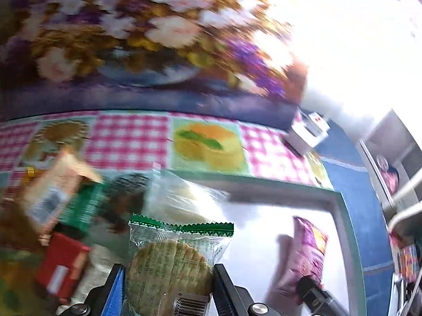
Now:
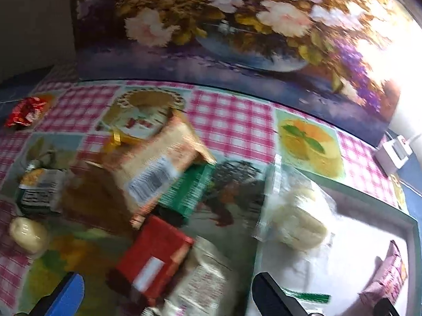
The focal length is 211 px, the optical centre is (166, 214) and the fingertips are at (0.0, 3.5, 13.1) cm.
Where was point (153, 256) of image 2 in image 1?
[59, 265]
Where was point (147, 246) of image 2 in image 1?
[53, 258]
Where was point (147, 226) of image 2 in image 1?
[52, 242]
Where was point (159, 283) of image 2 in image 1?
[66, 286]
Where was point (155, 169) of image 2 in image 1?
[48, 196]
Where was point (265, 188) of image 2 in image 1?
[146, 196]
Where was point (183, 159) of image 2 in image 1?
[68, 184]
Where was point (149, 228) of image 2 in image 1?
[54, 243]
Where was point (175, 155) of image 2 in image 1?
[61, 182]
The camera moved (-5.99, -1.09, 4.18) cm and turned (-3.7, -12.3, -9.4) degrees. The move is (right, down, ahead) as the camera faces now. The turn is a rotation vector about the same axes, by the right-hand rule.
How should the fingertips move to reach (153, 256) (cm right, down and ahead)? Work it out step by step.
Match in image 1: (59, 265)
Lens distortion: too large to triangulate
Estimated depth ≈ 16.8 cm
Right of the camera = (x - centre x) · depth / focal length = (153 - 166) · 16.8 / 211 = -1.0 cm
Down from the camera = (y - centre y) · depth / focal length = (256 - 214) · 16.8 / 211 = 3.3 cm
From the fingertips = (right, down, depth) - fingertips = (-1.0, 3.3, 16.8) - (0.0, 3.5, 13.1) = (-1.0, -0.2, 3.7) cm
If I closed now, would that point be between the fingertips? no
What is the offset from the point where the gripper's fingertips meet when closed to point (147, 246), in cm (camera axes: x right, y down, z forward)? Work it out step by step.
Match in image 1: (53, 258)
Lens distortion: too large to triangulate
Estimated depth ≈ 17.1 cm
Right of the camera = (x - centre x) · depth / focal length = (147 - 166) · 17.1 / 211 = -1.5 cm
Down from the camera = (y - centre y) · depth / focal length = (246 - 214) · 17.1 / 211 = 2.6 cm
From the fingertips = (right, down, depth) - fingertips = (-1.5, 2.6, 17.1) - (0.0, 3.5, 13.1) = (-1.5, -0.9, 4.0) cm
If I closed now, would that point be between the fingertips? no
